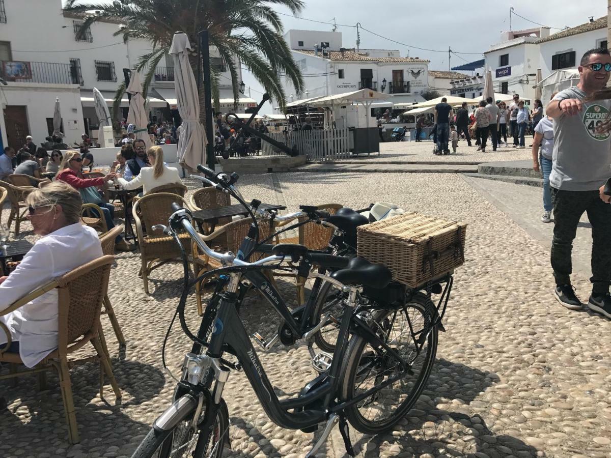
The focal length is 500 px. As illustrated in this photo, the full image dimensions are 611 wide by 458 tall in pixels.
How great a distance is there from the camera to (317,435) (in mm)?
2621

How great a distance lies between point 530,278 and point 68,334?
3.96m

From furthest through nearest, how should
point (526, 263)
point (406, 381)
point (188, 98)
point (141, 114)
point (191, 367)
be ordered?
point (141, 114) → point (188, 98) → point (526, 263) → point (406, 381) → point (191, 367)

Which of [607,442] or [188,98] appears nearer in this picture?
[607,442]

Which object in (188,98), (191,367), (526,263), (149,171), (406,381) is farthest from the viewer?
(188,98)

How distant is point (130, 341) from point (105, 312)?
427 millimetres

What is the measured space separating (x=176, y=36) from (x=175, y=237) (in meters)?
9.14

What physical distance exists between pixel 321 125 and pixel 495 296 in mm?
19391

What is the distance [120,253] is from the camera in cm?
659

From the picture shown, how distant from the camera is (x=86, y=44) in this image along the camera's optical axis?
32.9 m

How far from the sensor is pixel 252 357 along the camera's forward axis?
6.76 ft

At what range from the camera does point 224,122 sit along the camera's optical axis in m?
25.3

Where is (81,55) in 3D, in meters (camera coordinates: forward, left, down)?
(32.59, 14.62, -11.30)

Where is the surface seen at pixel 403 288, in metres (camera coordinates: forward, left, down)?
(2.51, -0.49, 0.30)

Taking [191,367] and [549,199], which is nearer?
[191,367]

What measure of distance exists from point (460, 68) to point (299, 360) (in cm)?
5991

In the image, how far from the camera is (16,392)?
3213 mm

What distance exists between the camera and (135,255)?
6.48 meters

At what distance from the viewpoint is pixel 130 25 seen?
14.8 m

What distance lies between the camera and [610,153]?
3697mm

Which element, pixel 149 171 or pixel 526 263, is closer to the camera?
pixel 526 263

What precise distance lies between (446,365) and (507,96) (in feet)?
103

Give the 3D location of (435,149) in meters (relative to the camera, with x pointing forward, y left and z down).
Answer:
(16.72, -4.35, -2.66)
